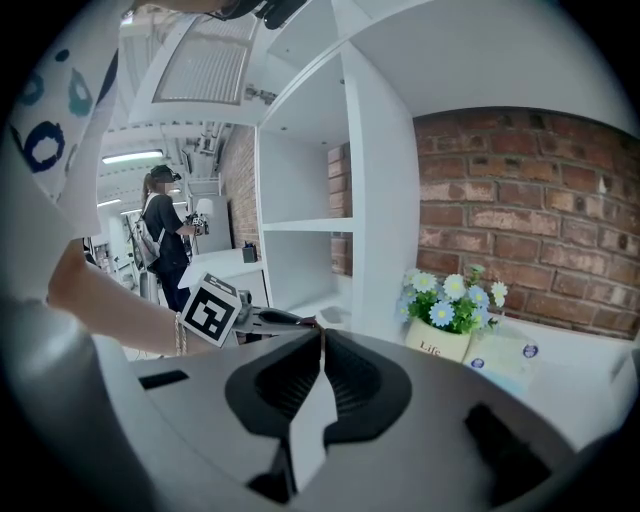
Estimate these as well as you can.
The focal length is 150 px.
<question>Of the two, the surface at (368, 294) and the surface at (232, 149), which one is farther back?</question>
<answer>surface at (232, 149)</answer>
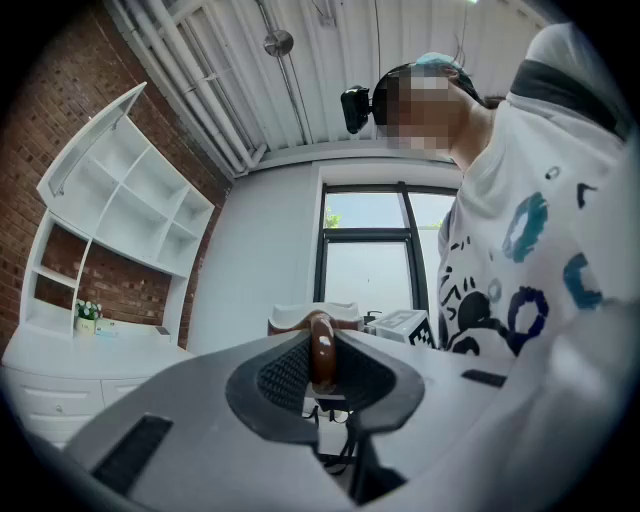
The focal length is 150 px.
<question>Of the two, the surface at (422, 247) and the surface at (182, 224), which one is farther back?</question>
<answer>surface at (422, 247)</answer>
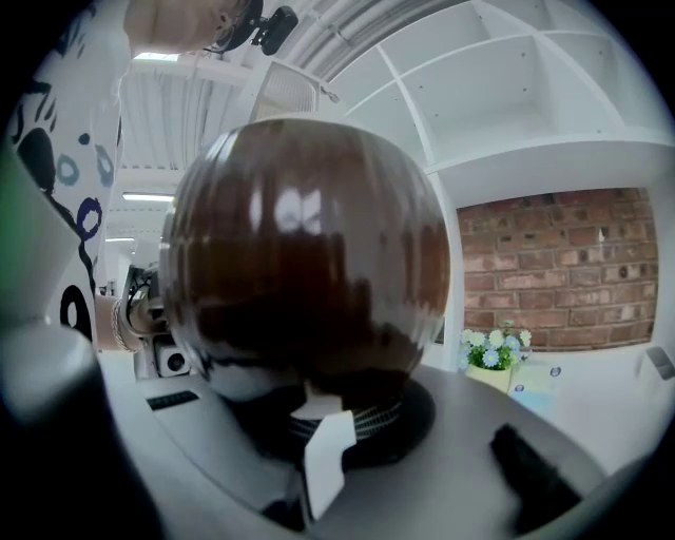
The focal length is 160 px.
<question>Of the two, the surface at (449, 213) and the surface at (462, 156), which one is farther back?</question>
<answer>surface at (449, 213)</answer>
